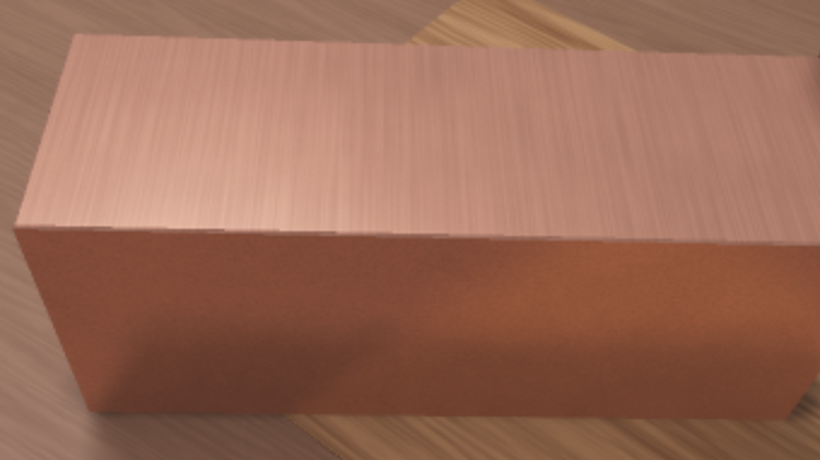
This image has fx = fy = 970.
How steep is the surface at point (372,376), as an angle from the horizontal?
around 90°
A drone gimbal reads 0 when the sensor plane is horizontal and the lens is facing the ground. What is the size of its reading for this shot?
around 39°
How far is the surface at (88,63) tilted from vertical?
around 90°
